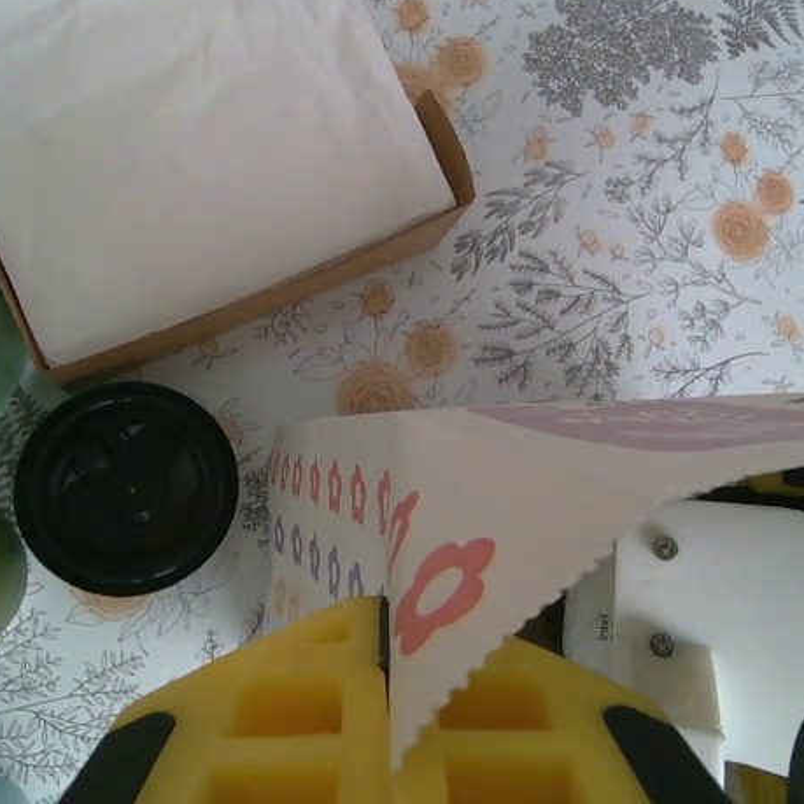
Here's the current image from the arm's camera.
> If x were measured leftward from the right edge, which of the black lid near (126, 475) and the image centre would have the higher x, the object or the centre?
the object
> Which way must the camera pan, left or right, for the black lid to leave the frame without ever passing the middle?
right
